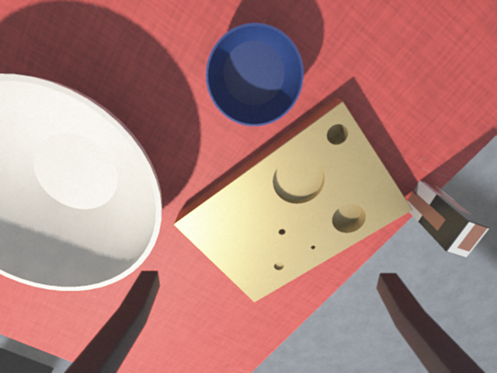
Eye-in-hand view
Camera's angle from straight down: 25 deg
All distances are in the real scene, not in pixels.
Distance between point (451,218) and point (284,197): 6 in
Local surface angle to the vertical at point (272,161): 90 deg
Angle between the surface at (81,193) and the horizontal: 0 deg
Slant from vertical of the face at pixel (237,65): 90 deg
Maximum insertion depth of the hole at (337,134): 1 in
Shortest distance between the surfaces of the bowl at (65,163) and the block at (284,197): 1 in
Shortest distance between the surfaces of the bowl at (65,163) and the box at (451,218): 10 in
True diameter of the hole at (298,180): 2 in
